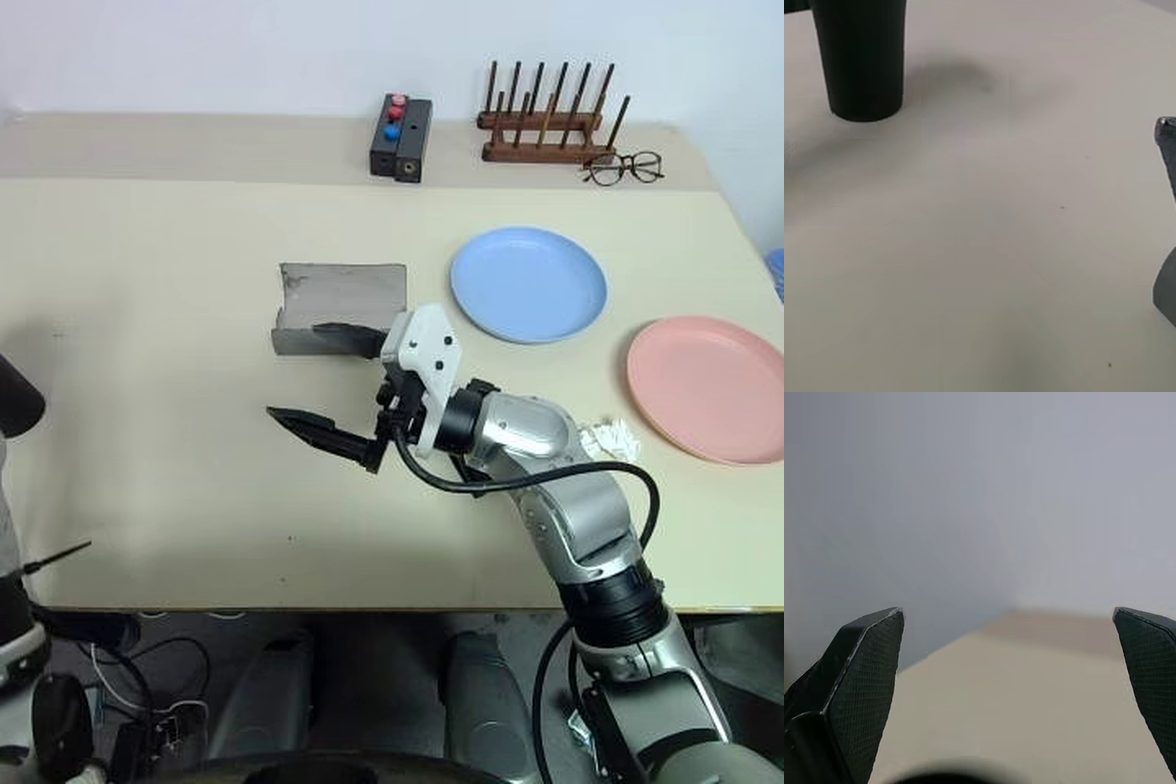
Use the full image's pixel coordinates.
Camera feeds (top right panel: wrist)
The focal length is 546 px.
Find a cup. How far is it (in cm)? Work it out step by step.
Location: (858, 36)
Opposite edges: (817, 37), (904, 37)
Size in pixels = 904 − 817 = 87 px
Actual size ≈ 5.8 cm
Depth = focal length × actual size ÷ size in pixels = 546 × 5.8 ÷ 87 = 36.4 cm
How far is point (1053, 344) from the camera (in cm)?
21.8
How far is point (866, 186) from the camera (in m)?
0.322
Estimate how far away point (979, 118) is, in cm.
39.7
